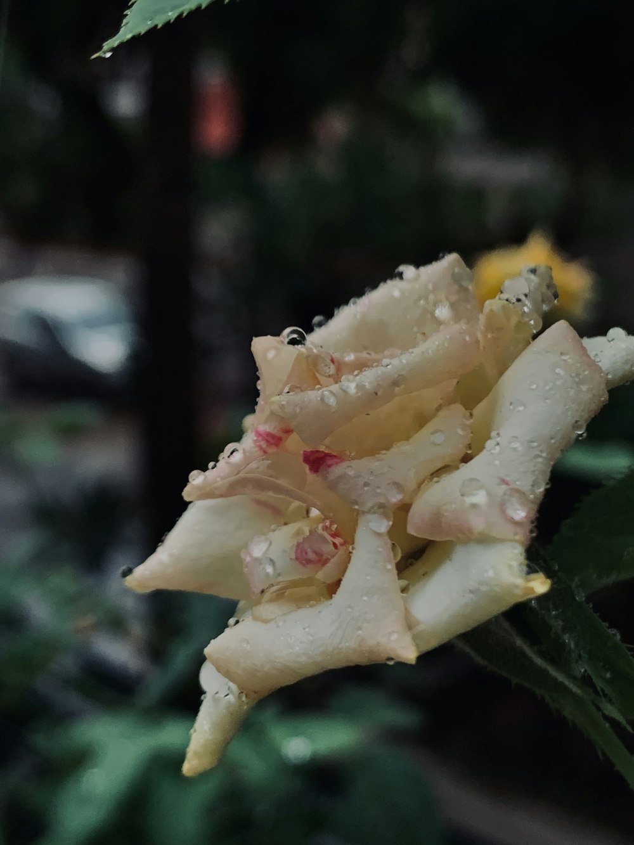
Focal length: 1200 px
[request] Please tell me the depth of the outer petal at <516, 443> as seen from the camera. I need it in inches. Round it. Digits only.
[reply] 7
